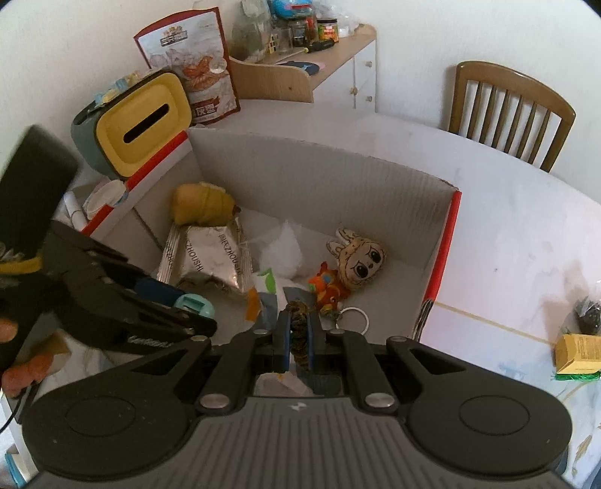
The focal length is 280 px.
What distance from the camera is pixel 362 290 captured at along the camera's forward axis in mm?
255

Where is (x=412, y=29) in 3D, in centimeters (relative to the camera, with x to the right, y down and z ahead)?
(39.1, -76.1, 68.9)

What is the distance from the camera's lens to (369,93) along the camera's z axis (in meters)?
0.856

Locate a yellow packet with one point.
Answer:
(579, 354)

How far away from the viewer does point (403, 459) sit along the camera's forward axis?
0.122 ft

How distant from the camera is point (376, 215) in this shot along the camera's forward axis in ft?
0.782

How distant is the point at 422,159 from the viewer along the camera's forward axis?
0.359 m

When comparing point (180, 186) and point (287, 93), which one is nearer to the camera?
point (180, 186)

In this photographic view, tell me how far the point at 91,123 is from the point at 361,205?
389 mm

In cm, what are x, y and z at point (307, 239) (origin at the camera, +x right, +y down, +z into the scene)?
(0.9, -1.2, 29.3)

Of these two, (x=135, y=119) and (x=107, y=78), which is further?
(x=107, y=78)

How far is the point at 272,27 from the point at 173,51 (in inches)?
16.63

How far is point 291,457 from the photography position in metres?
0.040

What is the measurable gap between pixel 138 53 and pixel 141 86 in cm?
22.2

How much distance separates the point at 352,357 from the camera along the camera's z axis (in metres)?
0.076

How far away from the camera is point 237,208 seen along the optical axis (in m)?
0.312

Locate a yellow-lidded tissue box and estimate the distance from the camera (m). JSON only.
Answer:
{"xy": [143, 120], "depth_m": 0.364}

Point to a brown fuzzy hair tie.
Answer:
(299, 324)

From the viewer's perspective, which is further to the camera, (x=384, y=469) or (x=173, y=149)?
(x=173, y=149)

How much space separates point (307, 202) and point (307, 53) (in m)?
0.588
